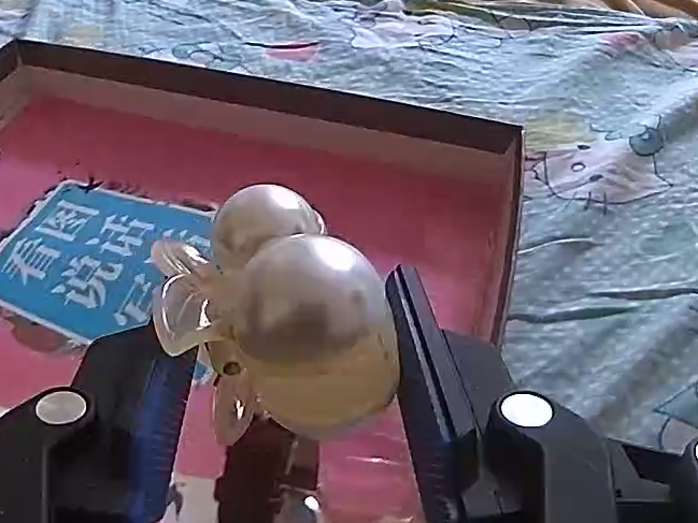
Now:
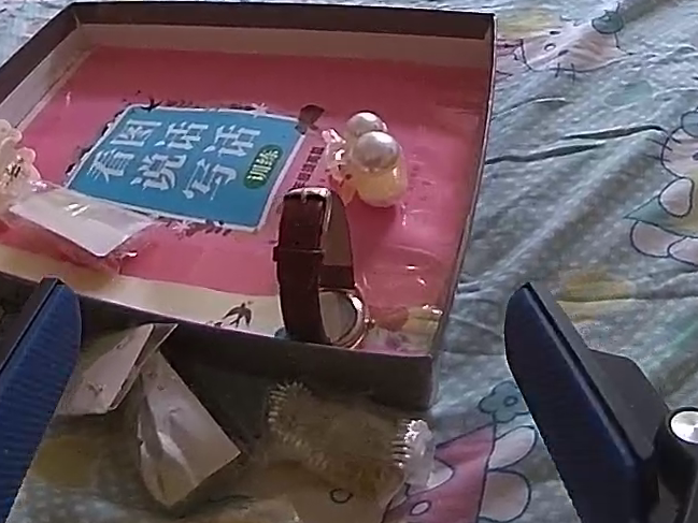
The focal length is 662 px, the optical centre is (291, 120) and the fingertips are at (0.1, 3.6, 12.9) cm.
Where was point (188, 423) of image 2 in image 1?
out of view
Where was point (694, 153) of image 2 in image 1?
out of view
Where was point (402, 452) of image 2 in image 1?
out of view
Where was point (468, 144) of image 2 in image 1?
[475, 293]
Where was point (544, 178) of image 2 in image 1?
[564, 350]
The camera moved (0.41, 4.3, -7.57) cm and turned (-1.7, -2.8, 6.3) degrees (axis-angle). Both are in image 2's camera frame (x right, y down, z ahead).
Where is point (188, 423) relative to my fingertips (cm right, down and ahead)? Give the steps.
Match in image 1: out of view, so can't triangulate
Estimated depth ≈ 21.7 cm
Right of the camera ≈ -3.7 cm
Down from the camera ≈ 10.9 cm
Offset = (right, down, depth) - fingertips = (-3.7, 10.9, 21.7) - (0.1, 3.6, 12.9) = (-3.8, 7.3, 8.8) cm
Would closing now pinch that exact spot? no
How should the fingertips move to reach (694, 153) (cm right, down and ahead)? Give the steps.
Match in image 1: out of view, so can't triangulate
Estimated depth ≈ 29.5 cm
Right of the camera ≈ 20.7 cm
Down from the camera ≈ 1.7 cm
Offset = (right, down, depth) - fingertips = (20.7, 1.7, 29.5) - (0.1, 3.6, 12.9) = (20.6, -1.9, 16.6) cm
Would closing now pinch that exact spot? no
